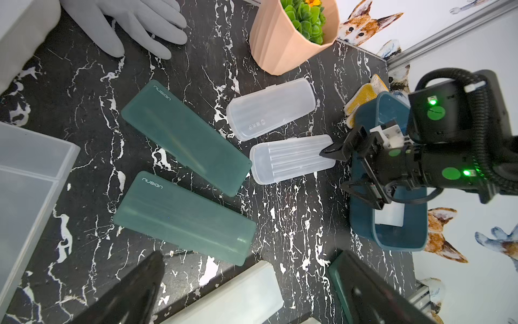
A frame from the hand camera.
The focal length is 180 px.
Query: how far in front of the tool tip is the grey glove, along the approach
(Unit: inches) Format: JSON
Result: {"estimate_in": 10.2}
Query: What's the sideways correction so the jaws line up with the grey glove, in inches? Format: JSON Positive means right.
Result: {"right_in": -6.5}
Query: Does the robot need to move its hand up or down, as its camera sees things, to point at the grey glove? Format: JSON
Result: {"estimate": "up"}
